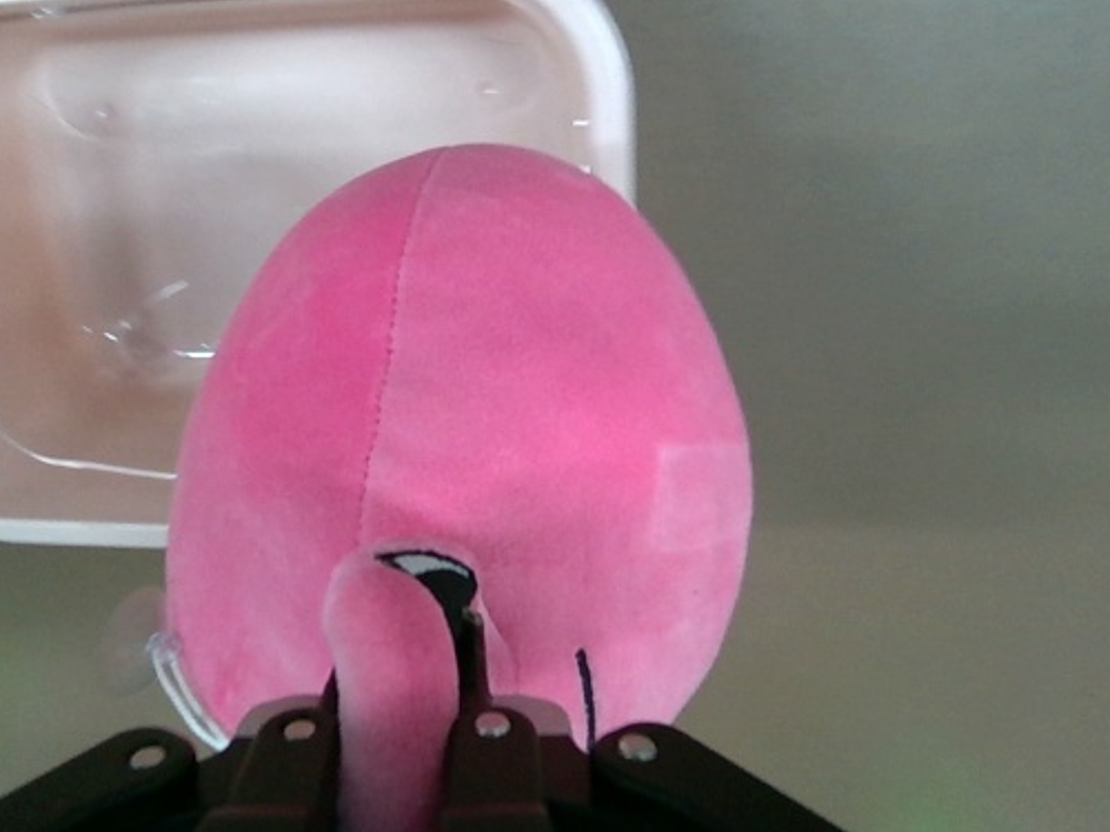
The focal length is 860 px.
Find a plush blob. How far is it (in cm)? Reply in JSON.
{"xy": [471, 373], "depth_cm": 17.9}
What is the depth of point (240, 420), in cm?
19.3
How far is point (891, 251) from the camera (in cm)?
43.4
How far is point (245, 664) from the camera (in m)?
0.172
